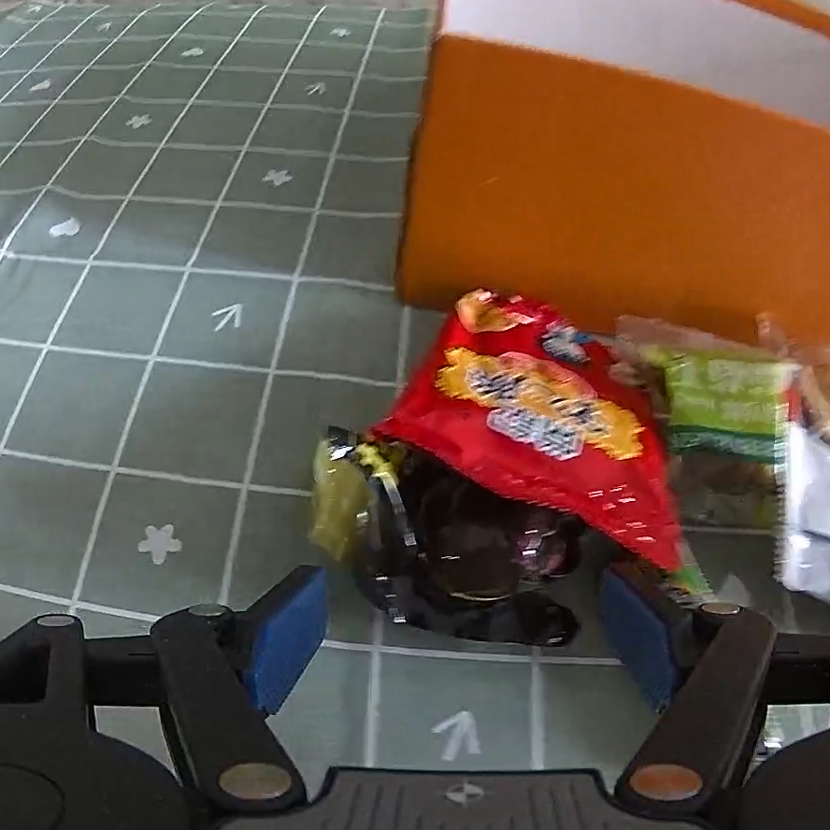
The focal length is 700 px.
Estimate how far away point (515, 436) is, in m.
0.198
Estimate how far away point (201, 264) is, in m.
0.278
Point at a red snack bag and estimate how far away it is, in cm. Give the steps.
Position in the image: (514, 398)
Opposite edges: (429, 352), (665, 472)
Span in the image = √((665 − 429)² + (472 − 352)²) = 265 px
Actual span ≈ 8.2 cm
Depth = focal length × actual span ÷ span in the image = 700 × 8.2 ÷ 265 = 21.7 cm
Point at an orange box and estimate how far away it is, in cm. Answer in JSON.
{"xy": [644, 132], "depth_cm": 21.0}
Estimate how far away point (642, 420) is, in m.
0.222
